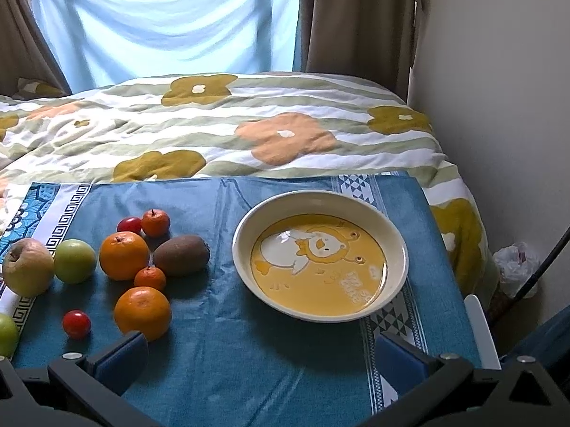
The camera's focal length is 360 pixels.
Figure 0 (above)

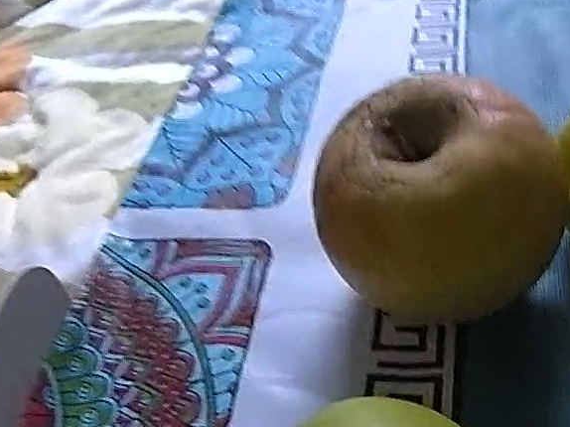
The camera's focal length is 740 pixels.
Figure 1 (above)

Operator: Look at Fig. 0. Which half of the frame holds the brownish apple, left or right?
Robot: Left
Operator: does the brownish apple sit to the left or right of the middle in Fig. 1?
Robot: Right
